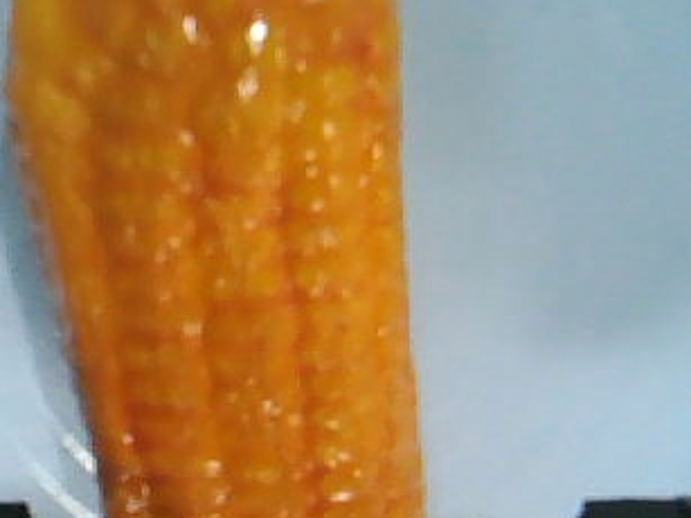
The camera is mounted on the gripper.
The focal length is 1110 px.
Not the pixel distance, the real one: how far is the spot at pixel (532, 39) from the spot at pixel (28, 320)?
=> 3.1 in
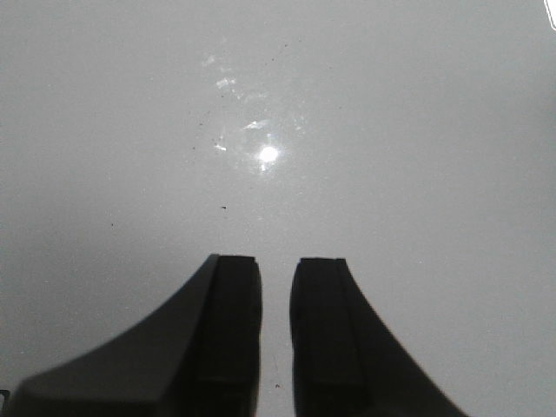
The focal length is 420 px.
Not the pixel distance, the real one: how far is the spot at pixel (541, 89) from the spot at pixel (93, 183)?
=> 13.3 in
